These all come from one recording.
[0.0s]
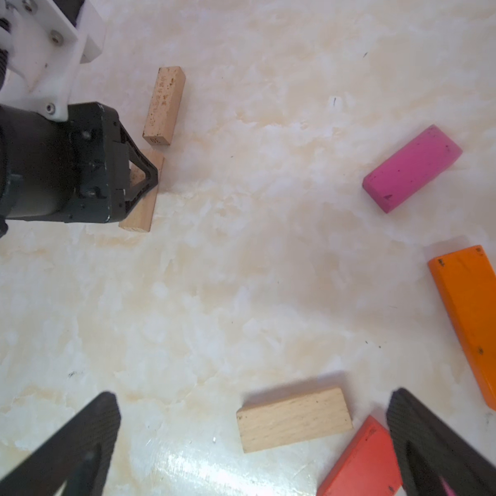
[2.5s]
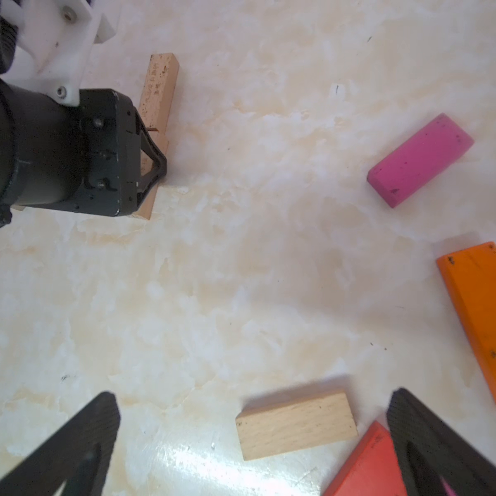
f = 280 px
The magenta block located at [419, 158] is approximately 3.0 centimetres in width.
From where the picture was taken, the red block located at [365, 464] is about 16.6 centimetres away.
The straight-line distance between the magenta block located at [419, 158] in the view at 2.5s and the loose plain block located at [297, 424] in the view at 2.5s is 18.4 centimetres.
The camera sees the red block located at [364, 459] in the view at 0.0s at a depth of 17.1 centimetres.
